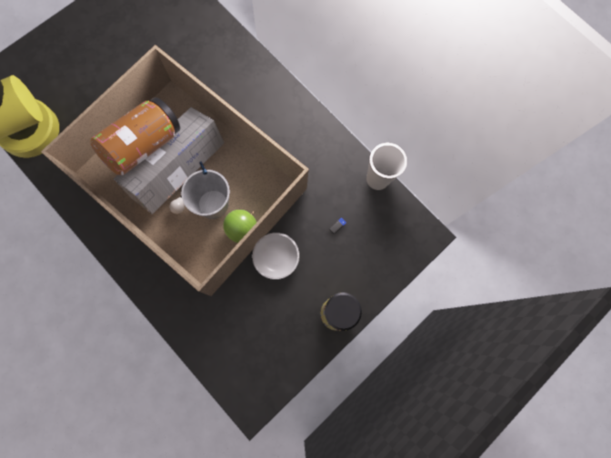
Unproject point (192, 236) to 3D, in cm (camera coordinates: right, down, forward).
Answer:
(-23.5, 1.6, 91.7)

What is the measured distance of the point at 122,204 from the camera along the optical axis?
0.93 meters

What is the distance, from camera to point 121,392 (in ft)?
4.68

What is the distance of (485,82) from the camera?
0.94 m

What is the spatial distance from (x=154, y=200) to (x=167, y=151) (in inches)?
3.92

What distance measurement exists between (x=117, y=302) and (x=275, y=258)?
0.83 meters

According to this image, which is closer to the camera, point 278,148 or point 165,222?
point 278,148

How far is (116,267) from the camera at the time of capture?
90.1 centimetres

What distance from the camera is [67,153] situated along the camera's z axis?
34.60 inches

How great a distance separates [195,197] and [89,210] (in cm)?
22.8

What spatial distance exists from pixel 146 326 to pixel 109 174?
2.297ft

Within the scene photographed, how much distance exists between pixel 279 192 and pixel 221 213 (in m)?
0.14

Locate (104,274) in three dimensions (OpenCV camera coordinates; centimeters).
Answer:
(-68.6, 15.6, 150.6)

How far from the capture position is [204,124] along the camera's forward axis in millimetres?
880

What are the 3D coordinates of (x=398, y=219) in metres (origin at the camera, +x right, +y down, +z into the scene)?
(0.198, -0.021, 0.940)

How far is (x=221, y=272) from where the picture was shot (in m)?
0.82

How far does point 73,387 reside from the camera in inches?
56.09

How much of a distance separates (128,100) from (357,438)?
89.5cm

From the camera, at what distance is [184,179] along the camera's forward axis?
2.961 feet
